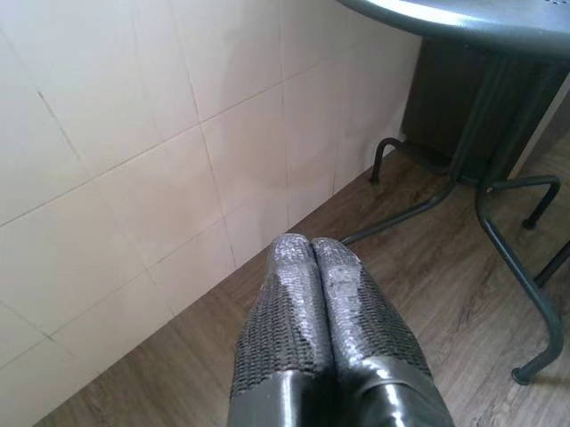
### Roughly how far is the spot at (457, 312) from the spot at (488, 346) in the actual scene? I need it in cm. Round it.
9cm.

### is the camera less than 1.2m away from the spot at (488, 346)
Yep.

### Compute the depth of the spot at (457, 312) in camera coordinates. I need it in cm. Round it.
82cm.

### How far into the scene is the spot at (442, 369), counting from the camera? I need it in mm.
738mm.

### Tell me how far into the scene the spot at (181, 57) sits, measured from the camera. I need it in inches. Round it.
21in.

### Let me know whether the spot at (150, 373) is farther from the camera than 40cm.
Yep.

